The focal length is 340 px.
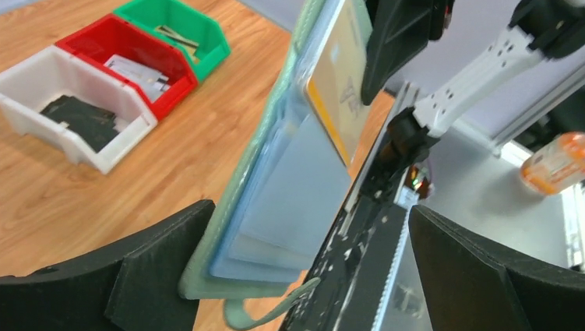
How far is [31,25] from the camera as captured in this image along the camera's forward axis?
2.086ft

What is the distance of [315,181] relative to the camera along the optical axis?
0.545 ft

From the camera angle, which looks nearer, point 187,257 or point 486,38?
point 187,257

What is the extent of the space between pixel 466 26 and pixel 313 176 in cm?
75.8

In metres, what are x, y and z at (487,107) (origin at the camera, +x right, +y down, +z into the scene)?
(0.492, -0.146, 0.817)

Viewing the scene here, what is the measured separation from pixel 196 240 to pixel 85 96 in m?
0.547

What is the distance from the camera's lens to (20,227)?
0.451m

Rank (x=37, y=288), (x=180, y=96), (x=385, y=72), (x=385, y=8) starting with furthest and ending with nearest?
(x=180, y=96), (x=385, y=72), (x=385, y=8), (x=37, y=288)

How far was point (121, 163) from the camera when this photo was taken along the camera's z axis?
53.8 cm

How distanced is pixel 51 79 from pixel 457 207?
77.9 cm

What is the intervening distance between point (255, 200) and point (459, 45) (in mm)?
824

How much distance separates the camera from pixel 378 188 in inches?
25.88

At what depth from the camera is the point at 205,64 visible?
650mm

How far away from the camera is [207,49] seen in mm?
716

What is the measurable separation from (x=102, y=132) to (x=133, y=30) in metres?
0.192

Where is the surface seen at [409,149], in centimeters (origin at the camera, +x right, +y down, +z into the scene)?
(21.0, -2.8, 59.2)

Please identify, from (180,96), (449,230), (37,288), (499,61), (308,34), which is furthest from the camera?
(180,96)

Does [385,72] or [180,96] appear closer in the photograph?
[385,72]

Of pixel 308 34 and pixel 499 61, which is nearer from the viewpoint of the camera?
pixel 308 34

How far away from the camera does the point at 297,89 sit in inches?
5.09

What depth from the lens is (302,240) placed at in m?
0.174

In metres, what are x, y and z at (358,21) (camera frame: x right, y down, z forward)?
(0.033, -0.072, 0.166)

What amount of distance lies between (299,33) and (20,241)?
1.607 feet
